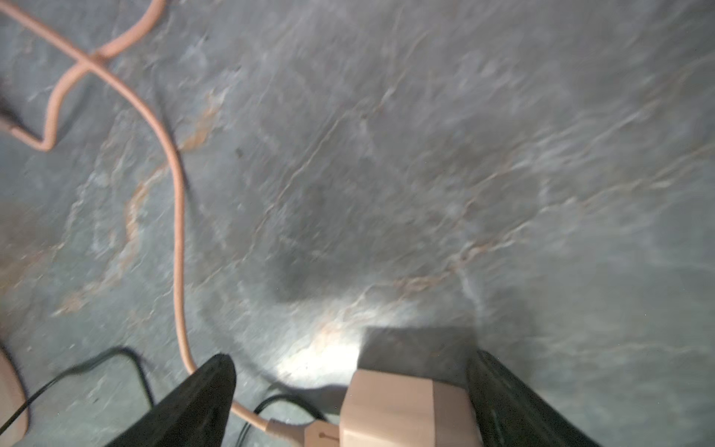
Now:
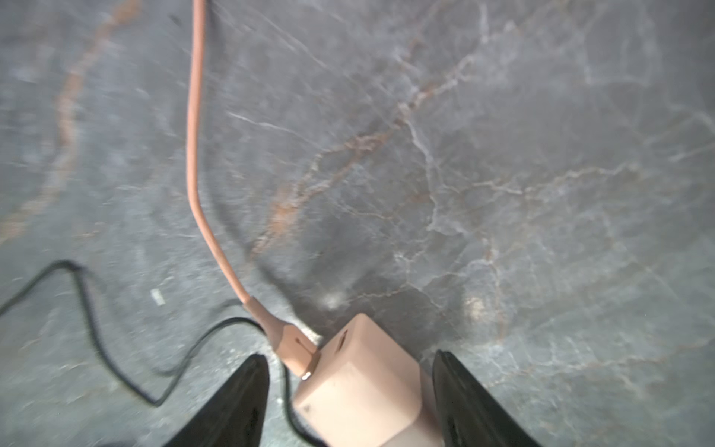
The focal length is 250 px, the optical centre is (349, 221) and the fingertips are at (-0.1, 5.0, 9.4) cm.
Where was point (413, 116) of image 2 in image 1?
[465, 267]
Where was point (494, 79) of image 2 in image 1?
[552, 245]
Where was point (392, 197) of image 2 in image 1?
[439, 337]
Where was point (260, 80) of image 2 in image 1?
[315, 214]
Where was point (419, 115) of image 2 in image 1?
[471, 267]
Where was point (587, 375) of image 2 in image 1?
out of view
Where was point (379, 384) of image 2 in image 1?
out of view
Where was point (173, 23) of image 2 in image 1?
[237, 156]
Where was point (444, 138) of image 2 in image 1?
[497, 292]
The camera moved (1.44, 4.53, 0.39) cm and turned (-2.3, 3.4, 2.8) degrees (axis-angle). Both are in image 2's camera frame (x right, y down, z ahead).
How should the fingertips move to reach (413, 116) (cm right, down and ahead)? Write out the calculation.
Same point in image 1: (465, 267)
Lens distortion: small
Corrected for the turn = (465, 267) rotated by (2.3, -3.4, -2.8) degrees = (449, 250)
Parallax in y = 250 - 116 = 134 px
Pixels from centre = 250 - 221 = 29 px
Depth = (focal length × move down - pixels from centre × move ahead) / parallax = (250 × 4.53 - 29 × 0.39) / 134 = (1132.5 - 11.31) / 134 = 1121.19 / 134 = 8.4 cm
Right of the camera ≈ 2.1 cm
Down from the camera ≈ -3.3 cm
From the fingertips = (right, down, depth) - fingertips = (2.1, -3.3, 8.4) - (-0.1, 5.0, 9.4) = (2.2, -8.3, -1.0) cm
Between the fingers? no
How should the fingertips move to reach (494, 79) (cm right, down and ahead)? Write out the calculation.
Same point in image 1: (552, 245)
Lens distortion: small
Corrected for the turn = (552, 245) rotated by (2.3, -3.4, -2.8) degrees = (529, 225)
Parallax in y = 225 - 79 = 146 px
Pixels from centre = 225 - 221 = 4 px
Depth = (focal length × move down - pixels from centre × move ahead) / parallax = (250 × 4.53 - 4 × 0.39) / 146 = (1132.5 - 1.56) / 146 = 1130.94 / 146 = 7.7 cm
Right of the camera ≈ 4.5 cm
Down from the camera ≈ -4.1 cm
From the fingertips = (right, down, depth) - fingertips = (4.5, -4.1, 7.7) - (-0.1, 5.0, 9.4) = (4.6, -9.1, -1.7) cm
Between the fingers? no
